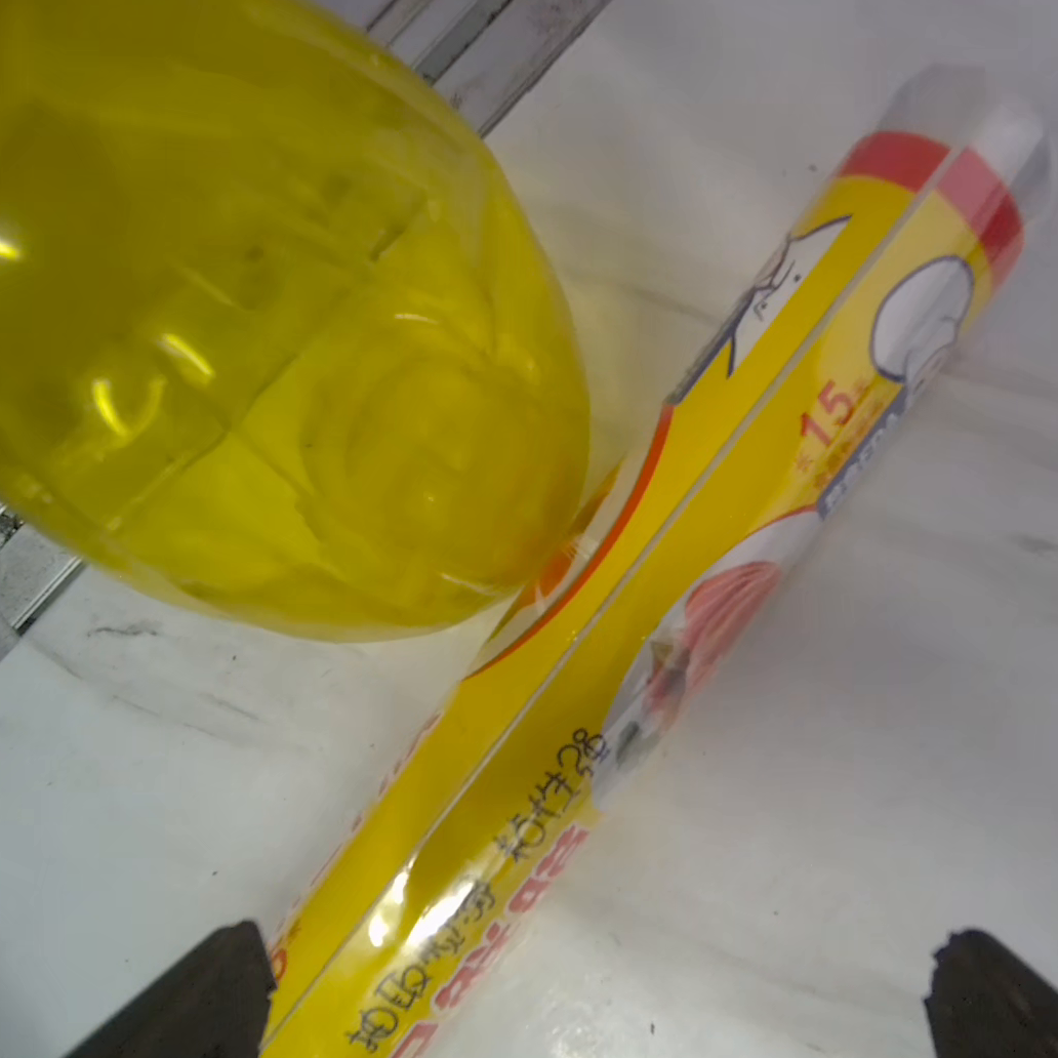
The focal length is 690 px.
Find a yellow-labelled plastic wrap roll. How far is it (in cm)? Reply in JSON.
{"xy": [894, 260], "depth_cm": 12.7}
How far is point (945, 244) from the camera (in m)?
0.13
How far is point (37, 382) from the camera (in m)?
0.07
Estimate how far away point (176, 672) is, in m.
0.18
